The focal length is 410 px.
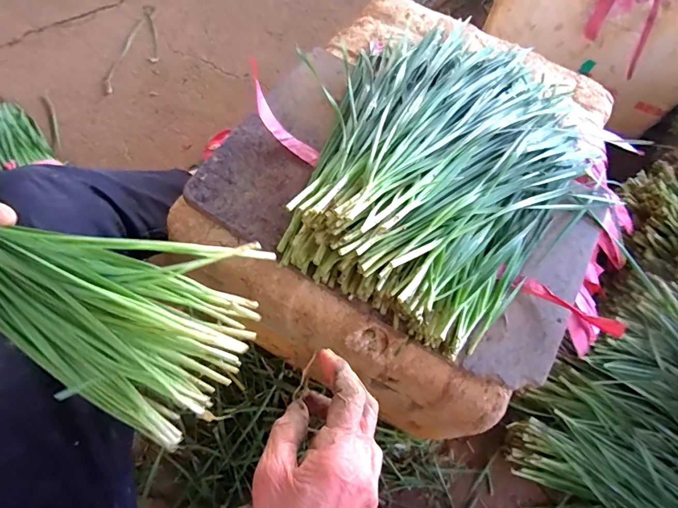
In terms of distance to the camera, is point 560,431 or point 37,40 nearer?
point 560,431

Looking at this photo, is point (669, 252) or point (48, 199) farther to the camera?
point (669, 252)

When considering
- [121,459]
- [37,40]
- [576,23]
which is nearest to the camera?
[121,459]

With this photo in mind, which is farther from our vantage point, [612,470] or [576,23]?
[576,23]

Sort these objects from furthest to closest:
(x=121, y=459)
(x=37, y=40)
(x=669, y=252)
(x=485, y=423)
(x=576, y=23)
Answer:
1. (x=37, y=40)
2. (x=576, y=23)
3. (x=669, y=252)
4. (x=485, y=423)
5. (x=121, y=459)

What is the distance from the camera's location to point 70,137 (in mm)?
843

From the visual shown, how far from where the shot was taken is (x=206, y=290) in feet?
1.01

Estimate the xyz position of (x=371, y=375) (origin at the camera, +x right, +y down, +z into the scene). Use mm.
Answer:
(38, 139, 466)

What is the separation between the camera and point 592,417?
0.59m

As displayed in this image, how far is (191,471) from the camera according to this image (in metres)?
0.60

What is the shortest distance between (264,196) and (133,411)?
0.25m

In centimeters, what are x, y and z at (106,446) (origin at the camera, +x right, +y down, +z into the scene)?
(-20.3, 16.9, 35.7)

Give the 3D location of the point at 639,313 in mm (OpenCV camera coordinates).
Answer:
(401, 80, 543)

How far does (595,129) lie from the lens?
59.1cm

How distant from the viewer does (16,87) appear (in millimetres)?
890

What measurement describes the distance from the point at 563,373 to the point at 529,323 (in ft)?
0.82

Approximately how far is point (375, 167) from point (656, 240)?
454 millimetres

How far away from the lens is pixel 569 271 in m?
0.45

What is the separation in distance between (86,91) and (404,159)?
2.829 feet

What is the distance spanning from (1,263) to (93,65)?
88.5 cm

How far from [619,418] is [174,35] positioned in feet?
3.96

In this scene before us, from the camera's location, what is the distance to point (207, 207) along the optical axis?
0.45 m

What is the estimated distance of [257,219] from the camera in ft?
1.47
